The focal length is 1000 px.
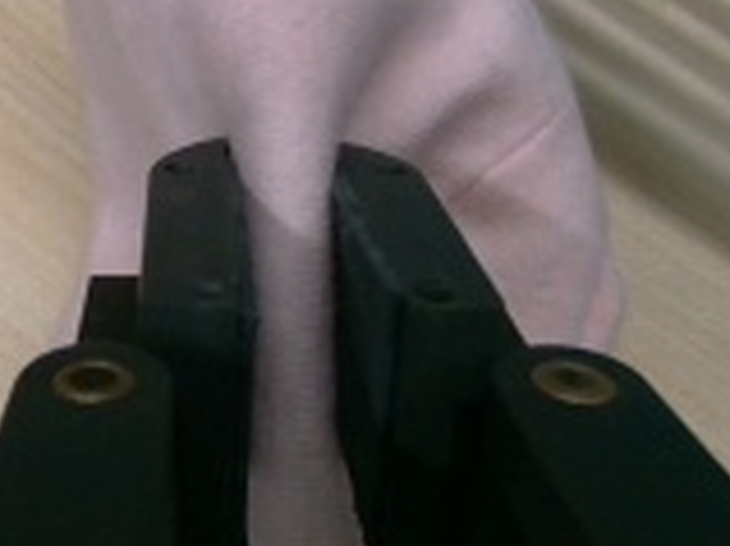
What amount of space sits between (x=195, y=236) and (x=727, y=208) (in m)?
0.109

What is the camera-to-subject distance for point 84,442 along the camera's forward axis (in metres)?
0.063

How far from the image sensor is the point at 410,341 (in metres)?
0.078

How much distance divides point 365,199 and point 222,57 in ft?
0.069

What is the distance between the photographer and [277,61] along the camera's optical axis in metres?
0.095

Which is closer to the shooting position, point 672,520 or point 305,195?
point 672,520

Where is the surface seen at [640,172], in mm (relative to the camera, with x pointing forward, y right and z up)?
(166, 43, 16)

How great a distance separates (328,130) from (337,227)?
0.40 inches

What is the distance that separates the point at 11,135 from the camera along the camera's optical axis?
0.523 ft

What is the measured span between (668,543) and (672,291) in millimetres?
111

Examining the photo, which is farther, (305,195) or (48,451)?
(305,195)

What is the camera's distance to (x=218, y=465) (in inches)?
3.08

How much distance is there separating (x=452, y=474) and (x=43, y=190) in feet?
0.340

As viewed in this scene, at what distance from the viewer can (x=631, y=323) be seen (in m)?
0.166

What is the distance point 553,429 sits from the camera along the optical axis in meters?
0.070

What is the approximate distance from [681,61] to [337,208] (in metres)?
0.095

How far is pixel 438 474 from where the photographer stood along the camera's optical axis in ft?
0.263

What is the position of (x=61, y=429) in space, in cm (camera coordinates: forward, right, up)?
(6.4, -2.0, -1.0)

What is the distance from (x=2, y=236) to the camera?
15.9 centimetres

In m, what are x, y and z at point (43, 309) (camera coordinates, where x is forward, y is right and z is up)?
(0.159, -0.053, -0.006)
